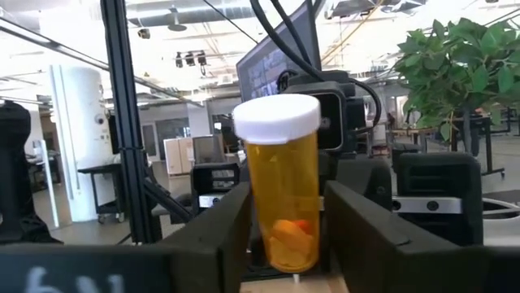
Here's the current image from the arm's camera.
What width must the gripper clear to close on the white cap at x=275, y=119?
2.6 centimeters
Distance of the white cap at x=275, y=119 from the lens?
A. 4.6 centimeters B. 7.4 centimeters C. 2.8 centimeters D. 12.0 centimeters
B
